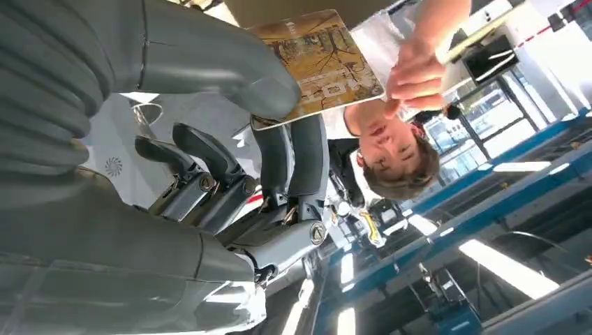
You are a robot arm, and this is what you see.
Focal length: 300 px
[request] Can you tell me which is farther away, the point at (525,283) or the point at (153,185)?
[reply] Probably the point at (525,283).
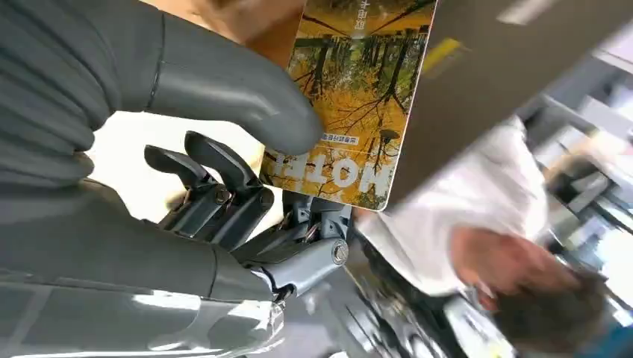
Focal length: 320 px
[request] Can you tell me which is farther away, the point at (452,310) or the point at (422,139)?
[reply] Probably the point at (452,310).
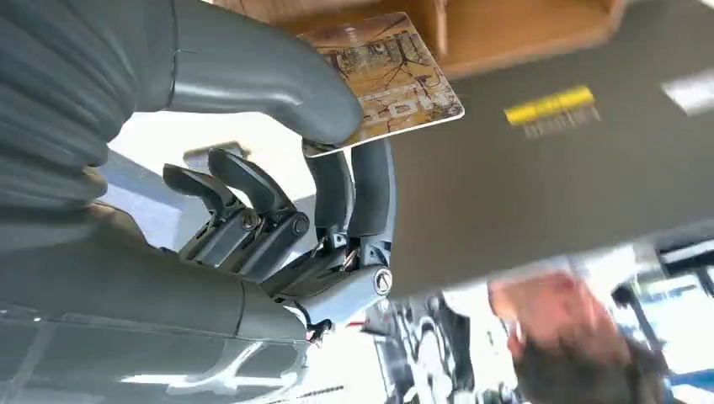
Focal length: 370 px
[request] Can you tell me which is farther away, the point at (490,238) or the point at (486,162)?
[reply] Probably the point at (486,162).
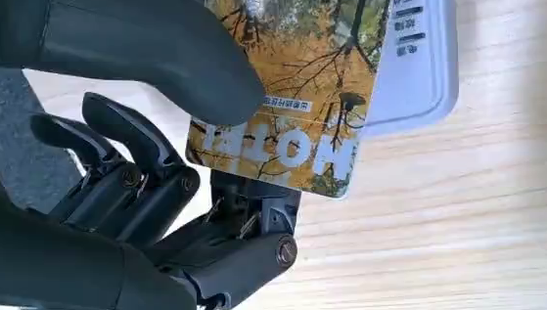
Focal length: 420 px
[request] Can you tell me which is farther away, the point at (393,209) or the point at (482,66)?
[reply] Probably the point at (393,209).
